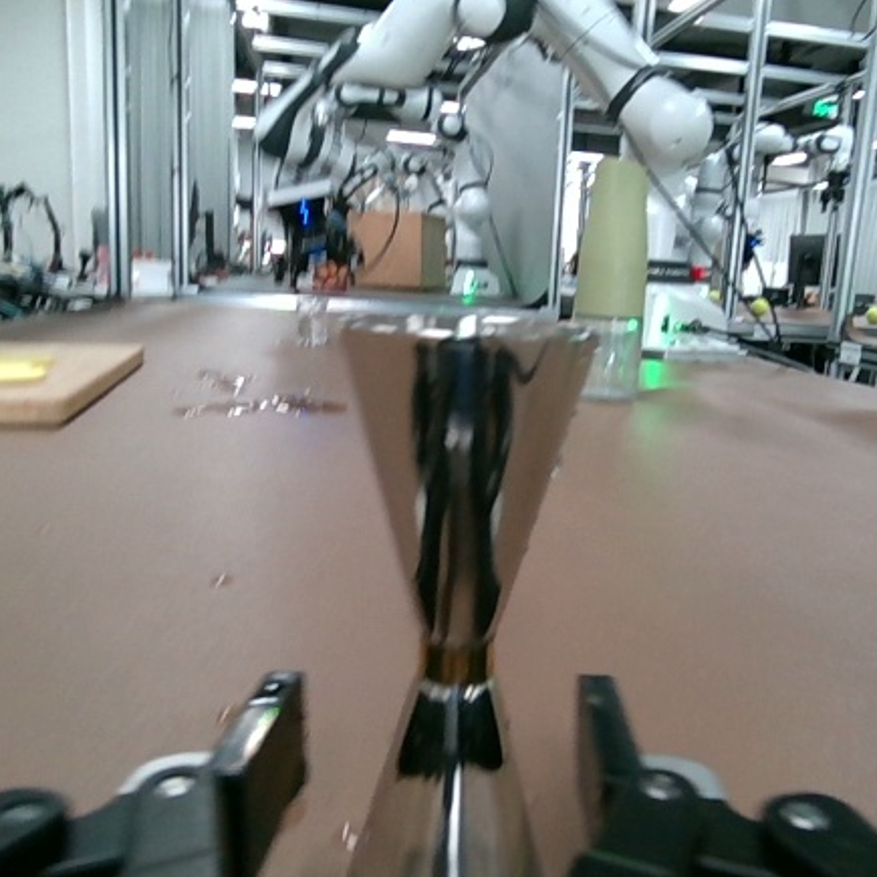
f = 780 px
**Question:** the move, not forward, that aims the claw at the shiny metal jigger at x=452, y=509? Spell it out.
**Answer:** Five millimetres right, fifty-one millimetres up

